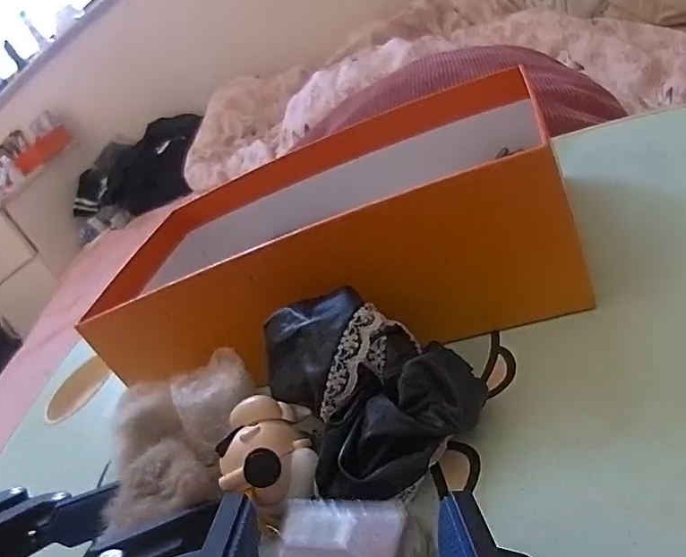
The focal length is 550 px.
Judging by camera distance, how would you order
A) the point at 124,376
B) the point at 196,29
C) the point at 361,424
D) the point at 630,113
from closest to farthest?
the point at 361,424, the point at 124,376, the point at 630,113, the point at 196,29

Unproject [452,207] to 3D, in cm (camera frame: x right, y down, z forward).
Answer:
(3.9, -2.6, 19.6)

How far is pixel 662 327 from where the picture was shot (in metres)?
0.186

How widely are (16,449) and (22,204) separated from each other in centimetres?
134.9

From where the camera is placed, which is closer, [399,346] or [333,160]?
[399,346]

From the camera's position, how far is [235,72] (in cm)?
148.6

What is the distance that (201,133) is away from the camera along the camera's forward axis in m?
1.317

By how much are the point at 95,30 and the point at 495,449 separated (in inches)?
67.87

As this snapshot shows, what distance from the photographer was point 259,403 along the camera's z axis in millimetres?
203

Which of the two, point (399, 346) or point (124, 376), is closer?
point (399, 346)

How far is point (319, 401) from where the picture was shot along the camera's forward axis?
189 mm

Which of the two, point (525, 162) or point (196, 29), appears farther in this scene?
point (196, 29)

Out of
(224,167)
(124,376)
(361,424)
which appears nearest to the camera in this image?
(361,424)

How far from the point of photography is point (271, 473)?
0.178m

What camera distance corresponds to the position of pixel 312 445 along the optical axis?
0.189 meters

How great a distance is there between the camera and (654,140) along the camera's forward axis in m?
0.302

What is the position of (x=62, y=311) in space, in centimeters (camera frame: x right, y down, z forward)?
(-68.0, 5.9, 122.4)

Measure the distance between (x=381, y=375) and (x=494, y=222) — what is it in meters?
0.069

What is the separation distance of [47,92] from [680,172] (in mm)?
1838

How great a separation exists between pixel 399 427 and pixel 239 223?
0.243 m

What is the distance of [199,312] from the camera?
0.254 meters

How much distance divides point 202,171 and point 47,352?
525 mm

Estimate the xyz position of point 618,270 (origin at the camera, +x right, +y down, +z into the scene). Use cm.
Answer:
(12.1, -0.7, 22.4)
